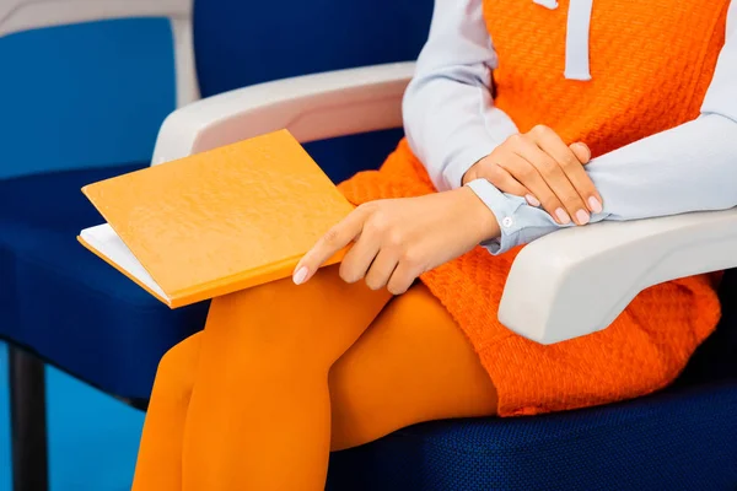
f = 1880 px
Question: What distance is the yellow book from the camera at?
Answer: 1.52 meters.

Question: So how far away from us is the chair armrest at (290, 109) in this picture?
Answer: 1.89 meters.

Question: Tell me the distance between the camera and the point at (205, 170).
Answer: 1.60 meters.

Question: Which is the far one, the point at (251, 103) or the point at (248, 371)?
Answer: The point at (251, 103).

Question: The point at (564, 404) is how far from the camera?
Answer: 1.59 meters.

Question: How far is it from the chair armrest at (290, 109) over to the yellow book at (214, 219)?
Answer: 0.39 meters.

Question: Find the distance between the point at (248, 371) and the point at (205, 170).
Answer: 0.20 meters.

